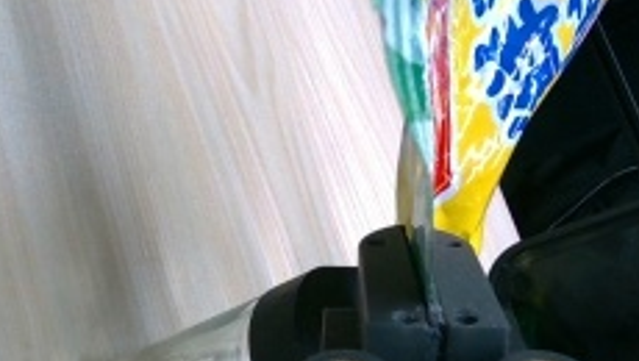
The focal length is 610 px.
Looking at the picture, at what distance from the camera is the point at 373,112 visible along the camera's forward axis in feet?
1.36

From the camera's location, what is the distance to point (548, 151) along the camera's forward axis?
1.84 metres

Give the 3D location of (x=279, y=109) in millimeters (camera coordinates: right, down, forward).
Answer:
(-20, -36, 318)

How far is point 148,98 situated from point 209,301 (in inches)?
3.28

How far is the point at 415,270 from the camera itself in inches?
3.71

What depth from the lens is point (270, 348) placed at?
0.339 ft

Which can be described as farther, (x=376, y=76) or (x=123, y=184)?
(x=376, y=76)

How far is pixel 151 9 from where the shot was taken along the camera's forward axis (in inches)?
10.61

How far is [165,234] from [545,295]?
5.17 inches

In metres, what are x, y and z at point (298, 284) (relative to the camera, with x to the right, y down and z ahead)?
(-0.004, 0.019, 0.111)

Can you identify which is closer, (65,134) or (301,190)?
(65,134)

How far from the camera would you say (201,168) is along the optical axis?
250 millimetres

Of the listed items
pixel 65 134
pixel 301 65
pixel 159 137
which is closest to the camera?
pixel 65 134

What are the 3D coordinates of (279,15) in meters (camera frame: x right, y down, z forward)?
(-0.022, -0.095, 0.362)

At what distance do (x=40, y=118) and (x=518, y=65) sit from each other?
149mm

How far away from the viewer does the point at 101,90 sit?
0.23m

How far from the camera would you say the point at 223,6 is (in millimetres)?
317

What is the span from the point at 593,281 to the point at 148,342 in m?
0.14

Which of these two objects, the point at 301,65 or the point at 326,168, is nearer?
the point at 326,168

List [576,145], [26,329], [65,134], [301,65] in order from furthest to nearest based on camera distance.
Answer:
[576,145] > [301,65] > [65,134] > [26,329]

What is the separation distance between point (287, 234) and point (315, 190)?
0.140 ft

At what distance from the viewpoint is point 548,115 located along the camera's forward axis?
188.9 centimetres

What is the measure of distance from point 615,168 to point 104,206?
74.66 inches
